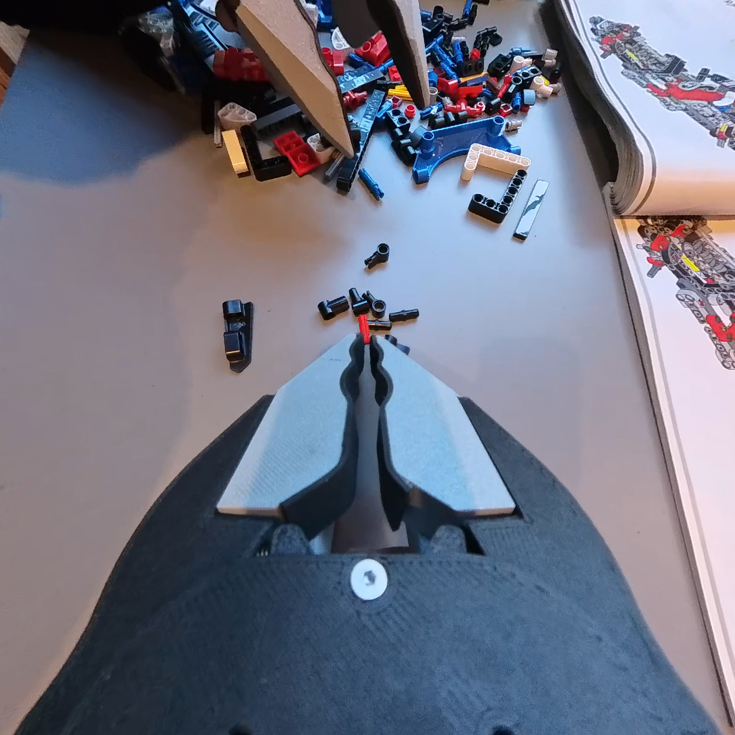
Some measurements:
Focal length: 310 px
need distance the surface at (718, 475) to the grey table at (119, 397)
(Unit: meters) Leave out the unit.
0.292
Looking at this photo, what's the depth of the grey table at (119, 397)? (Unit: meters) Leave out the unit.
0.153
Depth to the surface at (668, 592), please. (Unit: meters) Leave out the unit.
0.134
